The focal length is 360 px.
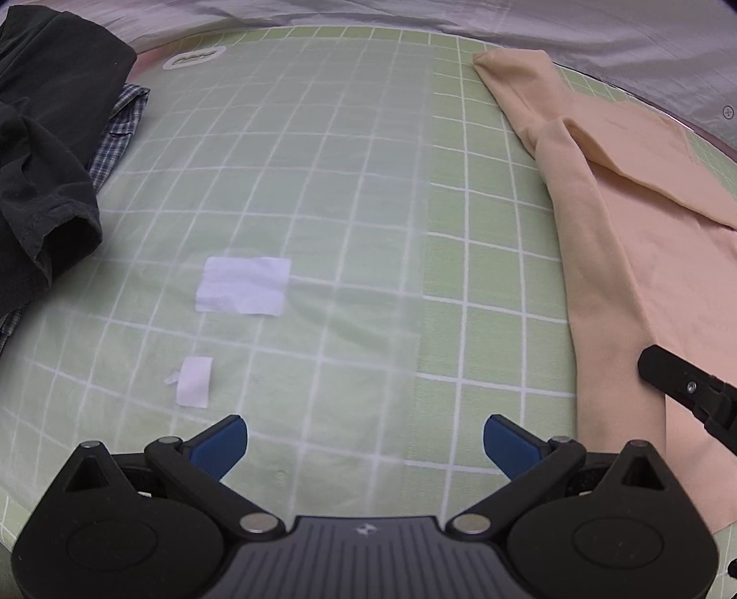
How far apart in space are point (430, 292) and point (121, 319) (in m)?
0.202

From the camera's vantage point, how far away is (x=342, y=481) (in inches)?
6.33

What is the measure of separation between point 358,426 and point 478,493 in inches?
2.83

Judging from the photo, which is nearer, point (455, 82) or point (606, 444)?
point (606, 444)

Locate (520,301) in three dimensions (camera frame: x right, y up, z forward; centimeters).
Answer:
(9.3, 0.0, 20.8)

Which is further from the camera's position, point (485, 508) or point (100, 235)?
point (100, 235)

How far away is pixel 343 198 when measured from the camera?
0.793 ft

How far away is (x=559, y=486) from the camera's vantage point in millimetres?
69

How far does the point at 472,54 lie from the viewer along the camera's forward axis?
1.217 ft

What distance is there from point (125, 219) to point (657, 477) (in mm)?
342

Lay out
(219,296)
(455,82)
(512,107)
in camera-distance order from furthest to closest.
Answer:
(455,82), (512,107), (219,296)

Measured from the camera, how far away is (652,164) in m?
0.268

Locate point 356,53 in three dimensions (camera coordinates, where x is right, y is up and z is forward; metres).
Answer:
(-0.013, 0.294, 0.355)

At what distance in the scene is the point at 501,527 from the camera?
0.055 metres

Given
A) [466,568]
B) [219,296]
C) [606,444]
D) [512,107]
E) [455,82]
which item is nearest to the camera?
[466,568]

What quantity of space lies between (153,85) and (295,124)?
0.261 m

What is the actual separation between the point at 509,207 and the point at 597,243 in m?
0.071

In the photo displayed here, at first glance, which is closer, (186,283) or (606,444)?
(606,444)

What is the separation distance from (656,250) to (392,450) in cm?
26.6

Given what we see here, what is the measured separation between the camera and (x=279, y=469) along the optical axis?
0.533ft

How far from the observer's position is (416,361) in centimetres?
19.0

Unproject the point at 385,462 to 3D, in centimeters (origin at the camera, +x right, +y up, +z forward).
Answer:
(0.9, -8.0, 16.5)

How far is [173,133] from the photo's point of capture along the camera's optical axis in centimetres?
28.8
